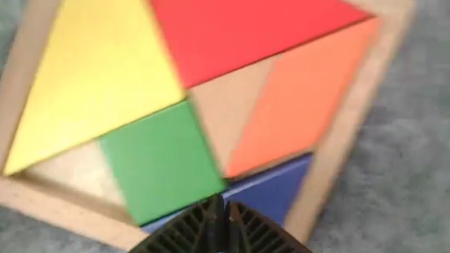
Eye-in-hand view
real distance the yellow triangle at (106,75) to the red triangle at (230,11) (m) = 0.048
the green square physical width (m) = 0.035
